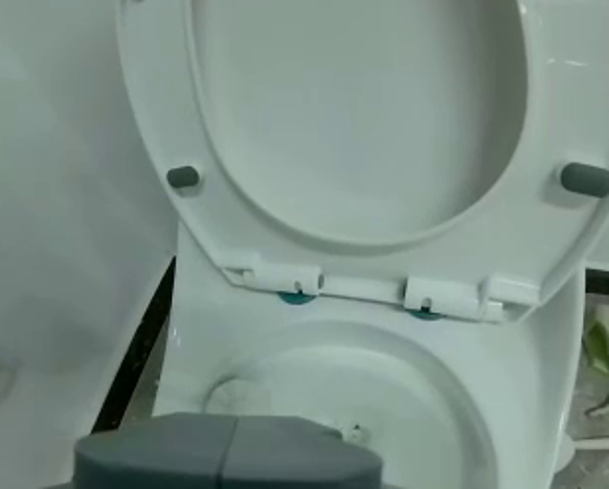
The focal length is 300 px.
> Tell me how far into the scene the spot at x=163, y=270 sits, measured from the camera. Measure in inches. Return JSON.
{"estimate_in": 35.9}
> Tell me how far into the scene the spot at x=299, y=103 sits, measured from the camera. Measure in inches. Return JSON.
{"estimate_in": 9.6}
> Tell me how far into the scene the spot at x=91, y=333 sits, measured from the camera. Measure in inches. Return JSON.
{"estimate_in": 24.4}
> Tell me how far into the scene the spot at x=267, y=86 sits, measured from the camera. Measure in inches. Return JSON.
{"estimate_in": 9.4}
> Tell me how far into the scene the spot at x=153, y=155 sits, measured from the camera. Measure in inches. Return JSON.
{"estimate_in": 10.7}
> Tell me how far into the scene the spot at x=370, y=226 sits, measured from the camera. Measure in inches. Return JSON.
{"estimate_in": 10.5}
